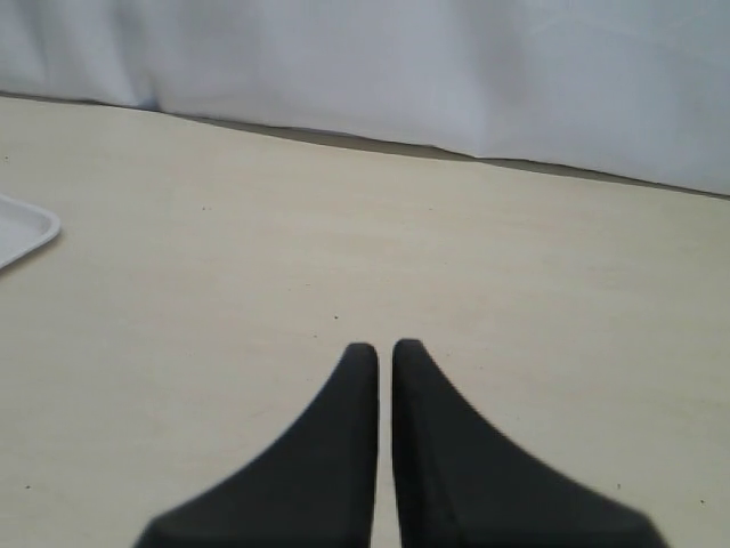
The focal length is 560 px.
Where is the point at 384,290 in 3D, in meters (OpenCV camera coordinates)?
(0.017, 0.032, 0.451)

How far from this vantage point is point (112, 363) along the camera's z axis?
353mm

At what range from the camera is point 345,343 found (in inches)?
15.49

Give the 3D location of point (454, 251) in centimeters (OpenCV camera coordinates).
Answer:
(8.3, 0.1, 51.2)

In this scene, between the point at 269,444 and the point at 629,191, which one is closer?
the point at 269,444

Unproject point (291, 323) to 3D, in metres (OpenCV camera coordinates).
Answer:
(-0.052, 0.052, 0.404)

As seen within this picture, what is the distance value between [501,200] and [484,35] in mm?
173

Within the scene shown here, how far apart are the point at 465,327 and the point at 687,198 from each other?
0.411 m

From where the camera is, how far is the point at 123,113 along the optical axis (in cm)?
70.6

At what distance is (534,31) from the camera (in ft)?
1.887

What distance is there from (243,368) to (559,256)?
313 millimetres

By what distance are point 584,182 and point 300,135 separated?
0.353 metres

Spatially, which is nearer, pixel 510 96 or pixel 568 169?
pixel 510 96

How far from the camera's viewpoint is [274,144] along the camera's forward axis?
678mm

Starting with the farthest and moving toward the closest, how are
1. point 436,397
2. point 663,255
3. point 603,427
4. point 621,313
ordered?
point 663,255
point 621,313
point 603,427
point 436,397

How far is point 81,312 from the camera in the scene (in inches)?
15.34

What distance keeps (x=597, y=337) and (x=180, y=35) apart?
0.547 meters

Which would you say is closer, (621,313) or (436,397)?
(436,397)

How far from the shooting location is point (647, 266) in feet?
1.728

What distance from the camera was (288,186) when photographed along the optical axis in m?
0.586

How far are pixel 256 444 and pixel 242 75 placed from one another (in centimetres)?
47.8

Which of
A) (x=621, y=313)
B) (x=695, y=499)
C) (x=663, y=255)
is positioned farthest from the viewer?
(x=663, y=255)

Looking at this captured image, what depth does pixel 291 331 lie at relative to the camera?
0.397 m
